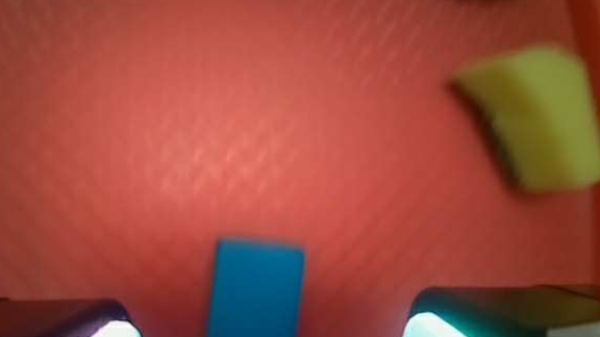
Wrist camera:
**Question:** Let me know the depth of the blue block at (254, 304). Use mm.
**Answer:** 111 mm.

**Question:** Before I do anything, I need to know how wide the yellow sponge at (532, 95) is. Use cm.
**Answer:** It measures about 4 cm.

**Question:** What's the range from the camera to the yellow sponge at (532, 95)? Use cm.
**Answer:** 11 cm.

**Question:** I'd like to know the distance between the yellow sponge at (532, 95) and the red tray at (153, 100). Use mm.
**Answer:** ~135 mm

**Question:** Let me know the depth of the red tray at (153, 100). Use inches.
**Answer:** About 5 in.

